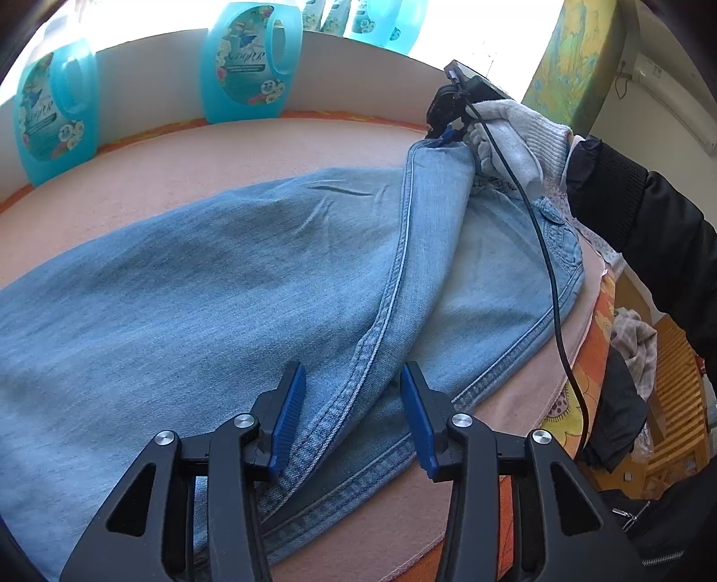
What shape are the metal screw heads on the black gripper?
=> Round
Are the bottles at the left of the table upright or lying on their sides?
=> Upright
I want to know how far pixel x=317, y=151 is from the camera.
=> roughly 30.2 cm
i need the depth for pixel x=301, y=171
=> roughly 25.5 cm
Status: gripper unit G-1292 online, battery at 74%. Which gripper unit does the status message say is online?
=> The gripper unit that is online is G-1292.
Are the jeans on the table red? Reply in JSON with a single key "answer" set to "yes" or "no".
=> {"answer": "no"}
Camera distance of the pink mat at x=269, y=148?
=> roughly 28.2 cm
